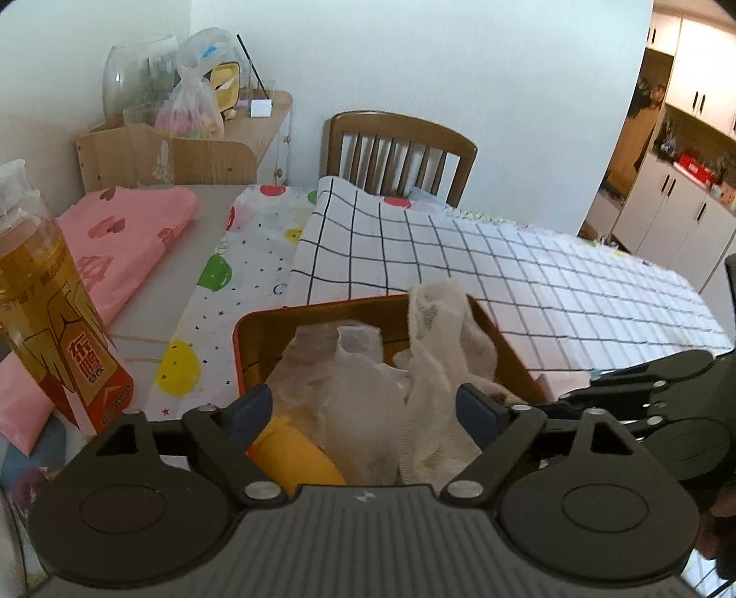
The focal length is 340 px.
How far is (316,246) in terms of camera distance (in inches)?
14.62

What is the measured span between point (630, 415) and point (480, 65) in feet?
3.782

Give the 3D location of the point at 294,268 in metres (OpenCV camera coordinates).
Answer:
(-0.070, -0.038, 0.341)

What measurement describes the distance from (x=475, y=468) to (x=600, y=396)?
14.3 centimetres

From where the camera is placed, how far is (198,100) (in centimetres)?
48.2

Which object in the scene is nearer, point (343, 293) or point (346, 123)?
point (343, 293)

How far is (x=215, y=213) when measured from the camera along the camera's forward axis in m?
0.414

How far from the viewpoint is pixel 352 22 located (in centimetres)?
77.3

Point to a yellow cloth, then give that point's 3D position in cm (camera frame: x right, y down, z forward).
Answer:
[295,456], at (-3.6, 7.6, 16.3)

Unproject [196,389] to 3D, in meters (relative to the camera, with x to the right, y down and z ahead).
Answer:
(-0.127, 0.063, 0.234)

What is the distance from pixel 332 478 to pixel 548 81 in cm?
133.8

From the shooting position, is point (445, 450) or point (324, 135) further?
point (324, 135)

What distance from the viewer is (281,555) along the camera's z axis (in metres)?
0.040

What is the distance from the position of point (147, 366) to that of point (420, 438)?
22.0cm

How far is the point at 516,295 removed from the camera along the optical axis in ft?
1.281

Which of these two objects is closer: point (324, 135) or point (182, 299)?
point (182, 299)

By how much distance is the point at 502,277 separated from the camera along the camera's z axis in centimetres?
41.3

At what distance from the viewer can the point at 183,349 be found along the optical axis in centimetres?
25.7

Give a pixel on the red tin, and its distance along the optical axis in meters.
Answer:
(322,310), 0.237 meters

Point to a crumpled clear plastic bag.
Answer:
(350, 391)

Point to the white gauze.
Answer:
(437, 350)
